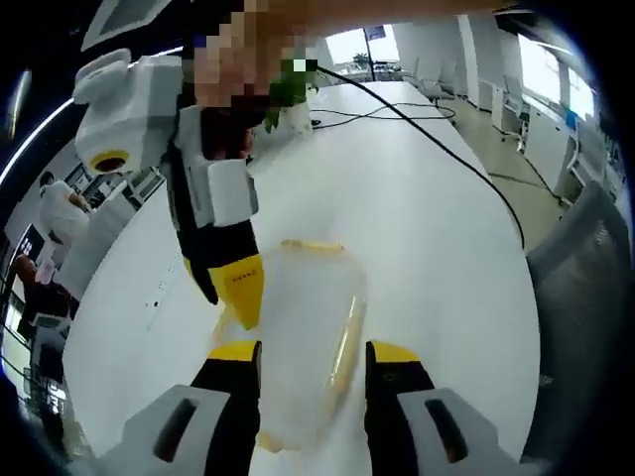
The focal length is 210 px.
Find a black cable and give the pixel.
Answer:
(449,153)

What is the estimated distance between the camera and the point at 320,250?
0.941ft

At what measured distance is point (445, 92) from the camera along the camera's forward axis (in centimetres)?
185.8

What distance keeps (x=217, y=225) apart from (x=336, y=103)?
1.010 m

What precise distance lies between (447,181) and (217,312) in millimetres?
437

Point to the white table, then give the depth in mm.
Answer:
(418, 228), 269 mm

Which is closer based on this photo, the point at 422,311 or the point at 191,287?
the point at 422,311

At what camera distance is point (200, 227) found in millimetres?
97

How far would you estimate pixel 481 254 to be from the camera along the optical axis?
214 mm

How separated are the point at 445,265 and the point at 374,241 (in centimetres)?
10.2

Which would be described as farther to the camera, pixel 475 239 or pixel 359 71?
pixel 359 71

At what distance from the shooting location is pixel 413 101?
2.284ft

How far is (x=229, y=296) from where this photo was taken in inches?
4.05

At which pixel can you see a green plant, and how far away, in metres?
(293, 100), 0.504 metres

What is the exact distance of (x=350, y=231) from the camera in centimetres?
29.7

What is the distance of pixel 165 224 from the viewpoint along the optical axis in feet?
1.576

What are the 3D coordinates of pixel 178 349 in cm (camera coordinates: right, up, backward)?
(-19.7, -15.1, -23.1)

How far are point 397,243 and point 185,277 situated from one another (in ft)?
1.149

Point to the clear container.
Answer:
(308,342)

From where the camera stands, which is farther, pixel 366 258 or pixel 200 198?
pixel 366 258

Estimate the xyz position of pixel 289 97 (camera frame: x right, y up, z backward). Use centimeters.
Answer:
(-7.1, 42.5, -49.1)
